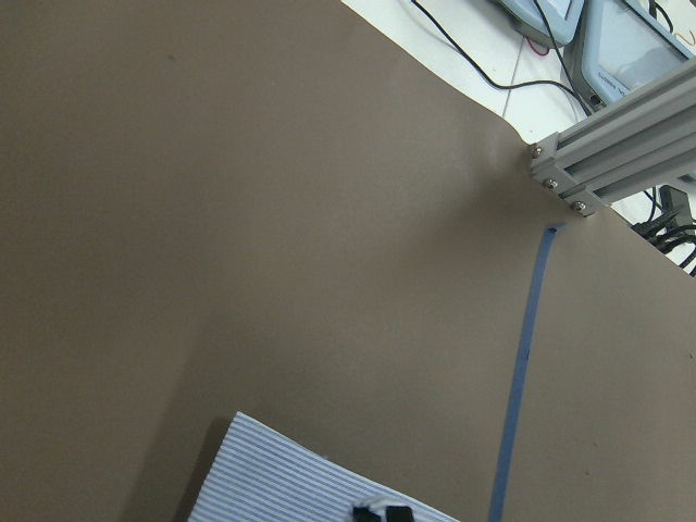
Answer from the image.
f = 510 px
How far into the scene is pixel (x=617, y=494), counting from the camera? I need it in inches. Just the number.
13.6
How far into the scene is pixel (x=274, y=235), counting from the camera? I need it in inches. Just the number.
10.8
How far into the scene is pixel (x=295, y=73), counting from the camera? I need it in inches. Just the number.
12.2
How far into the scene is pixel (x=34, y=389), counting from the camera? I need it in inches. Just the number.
8.1
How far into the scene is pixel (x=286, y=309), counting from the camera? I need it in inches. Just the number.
10.4
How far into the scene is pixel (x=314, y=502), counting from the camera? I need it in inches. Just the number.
9.5
